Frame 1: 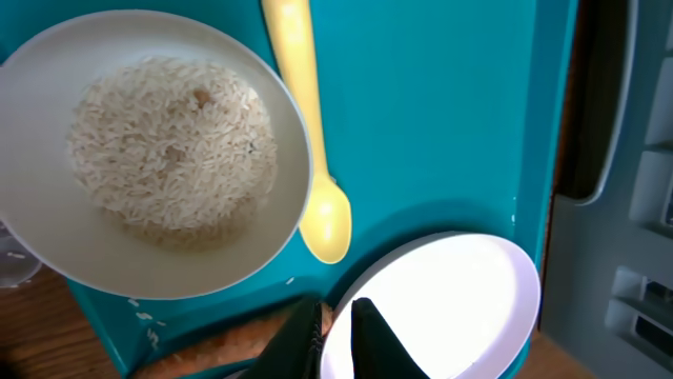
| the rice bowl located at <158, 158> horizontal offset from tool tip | 3.4 inches to the left. |
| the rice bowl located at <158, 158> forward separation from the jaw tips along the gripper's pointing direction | 3.3 inches. |
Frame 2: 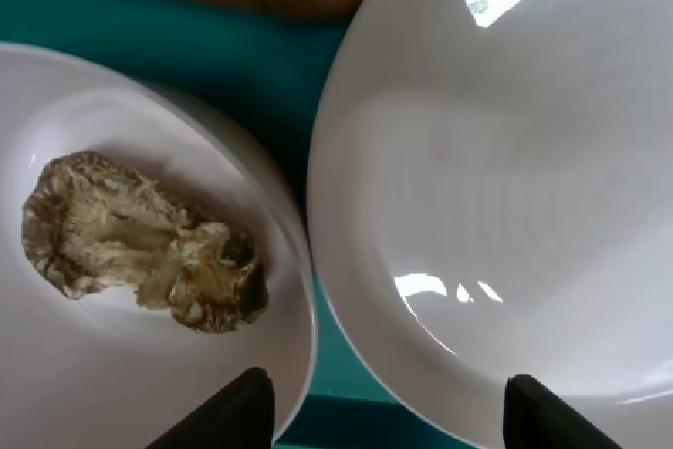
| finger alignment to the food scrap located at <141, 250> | 2.8 inches to the left and 0.3 inches up. |
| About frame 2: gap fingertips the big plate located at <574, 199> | 3.4 inches. |
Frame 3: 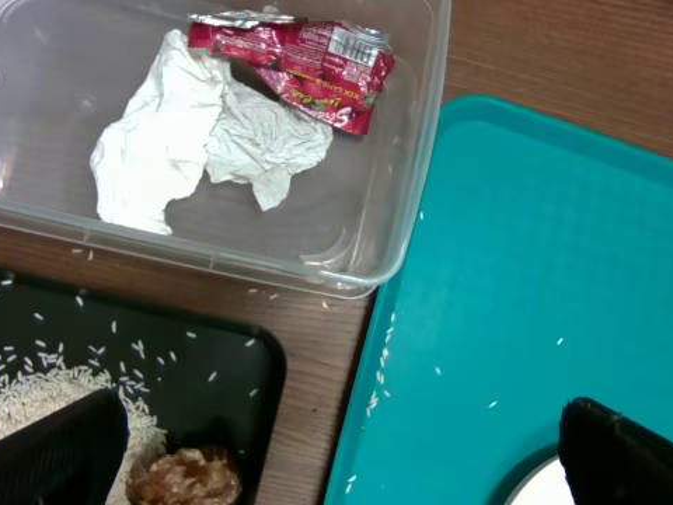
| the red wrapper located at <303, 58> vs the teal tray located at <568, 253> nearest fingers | The red wrapper. |
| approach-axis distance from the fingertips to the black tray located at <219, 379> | 6.6 inches. |
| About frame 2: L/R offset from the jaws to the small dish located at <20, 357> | 4.7 inches to the left. |
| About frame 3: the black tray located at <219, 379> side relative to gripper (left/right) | Left. |
